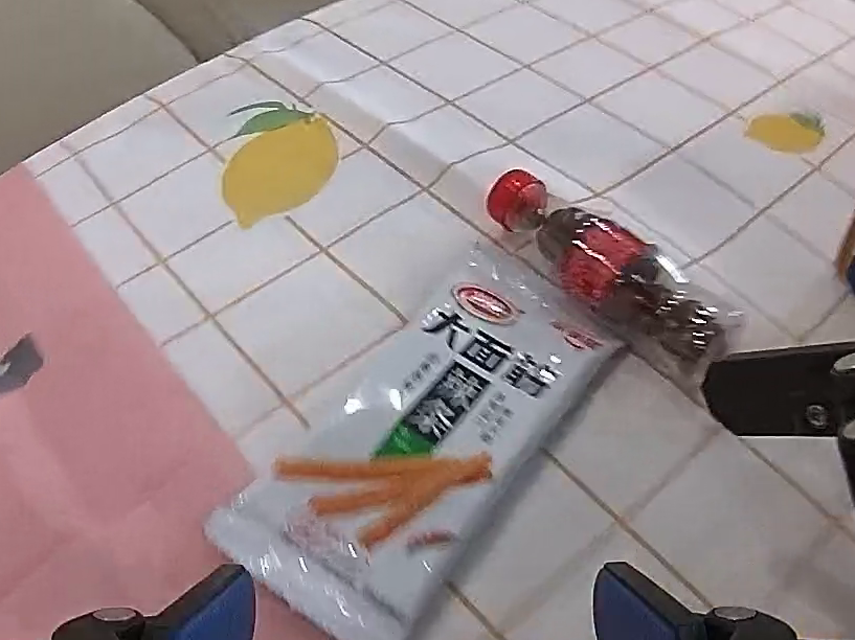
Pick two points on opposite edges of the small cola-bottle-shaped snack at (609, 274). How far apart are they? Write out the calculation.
True size ≈ 2.8 cm
Opposite edges: (584, 305), (639, 238)
Apparent size = √((639 - 584)² + (305 - 238)²) = 87 px
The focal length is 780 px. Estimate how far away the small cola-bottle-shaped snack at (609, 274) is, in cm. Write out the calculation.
Distance = focal length · true size / apparent size = 780 · 2.8 / 87 = 25.1 cm
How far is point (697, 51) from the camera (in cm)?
35.6
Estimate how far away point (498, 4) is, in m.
0.39
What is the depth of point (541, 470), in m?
0.23
